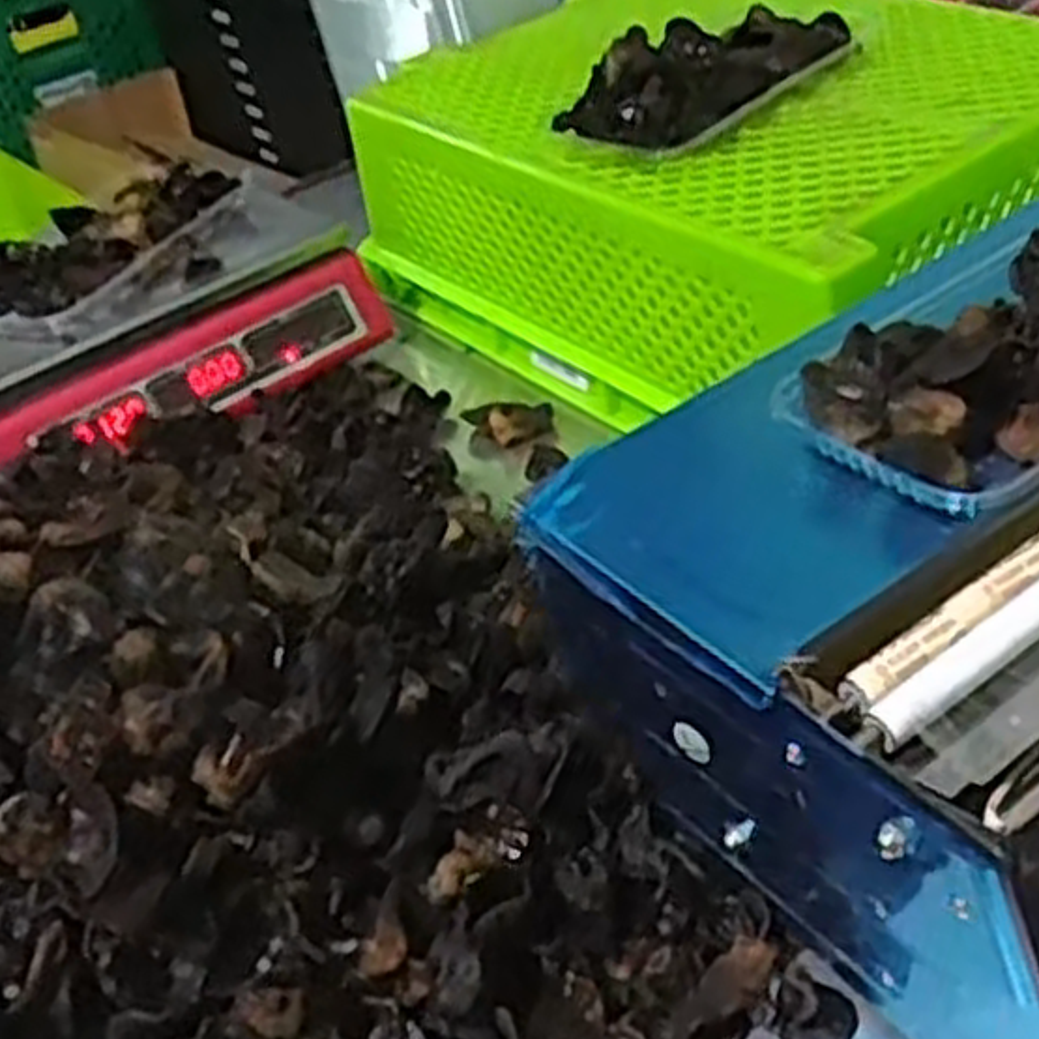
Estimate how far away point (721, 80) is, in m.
0.862
